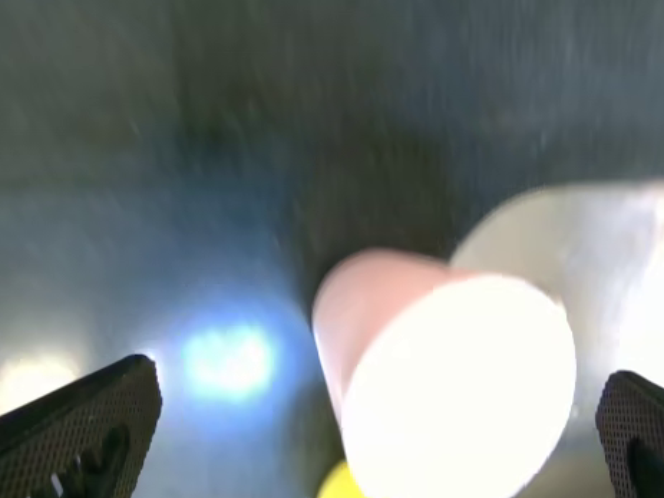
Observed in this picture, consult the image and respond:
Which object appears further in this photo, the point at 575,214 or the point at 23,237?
the point at 575,214

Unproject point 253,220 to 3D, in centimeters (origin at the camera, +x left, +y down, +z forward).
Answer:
(3.1, -1.1, 18.4)

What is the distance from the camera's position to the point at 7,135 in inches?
6.06

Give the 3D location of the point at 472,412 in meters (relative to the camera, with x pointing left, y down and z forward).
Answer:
(-0.040, 0.046, 0.128)

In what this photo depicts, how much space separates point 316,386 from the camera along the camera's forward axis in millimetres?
207

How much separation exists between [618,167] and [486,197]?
0.266 feet

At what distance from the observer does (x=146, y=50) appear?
0.523ft

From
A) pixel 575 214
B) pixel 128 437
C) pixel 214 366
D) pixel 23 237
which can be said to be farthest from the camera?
pixel 575 214

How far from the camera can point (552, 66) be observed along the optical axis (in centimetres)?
20.6

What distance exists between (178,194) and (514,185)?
14.8cm

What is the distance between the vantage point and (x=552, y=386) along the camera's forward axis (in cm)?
13.4

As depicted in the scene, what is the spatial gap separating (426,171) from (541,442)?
114mm

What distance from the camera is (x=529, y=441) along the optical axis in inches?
5.35

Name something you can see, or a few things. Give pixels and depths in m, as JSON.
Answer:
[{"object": "pink cup", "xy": [443, 372], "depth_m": 0.123}]

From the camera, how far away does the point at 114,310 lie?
0.175 metres

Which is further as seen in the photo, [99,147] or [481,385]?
[99,147]

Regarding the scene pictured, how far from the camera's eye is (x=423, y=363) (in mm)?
121

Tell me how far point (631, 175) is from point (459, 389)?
18.2cm
